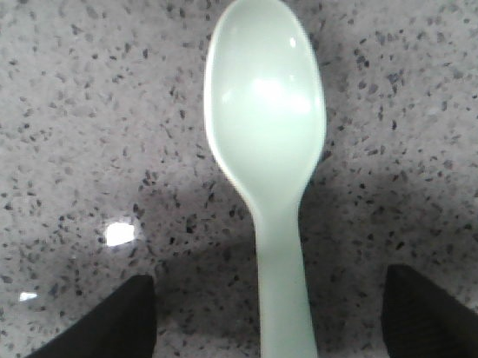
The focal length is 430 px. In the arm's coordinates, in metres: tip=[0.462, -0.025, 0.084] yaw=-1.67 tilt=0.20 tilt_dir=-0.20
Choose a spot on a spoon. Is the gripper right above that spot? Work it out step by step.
Spoon: at (264, 108)
Spot straight below the gripper: (266, 283)
Offset right in the picture ~ -0.001 m
Offset up in the picture ~ 0.052 m
Picture right, in the arm's axes = (cos(yaw), sin(yaw)) = (cos(-1.67), sin(-1.67)) = (-0.099, -0.995)
Picture up, in the arm's axes = (-sin(yaw), cos(yaw)) = (0.995, -0.099)
Move = offset right * picture right + offset up * picture up = -0.001 * (-0.099, -0.995) + 0.052 * (0.995, -0.099) = (0.052, -0.004) m
Goal = tip + move = (0.462, -0.025) + (0.052, -0.004) = (0.514, -0.029) m
Distance to move = sqrt(0.052**2 + (-0.004)**2) = 0.052 m
Lined up (within 0.02 m)? 0.052 >= 0.02, so no
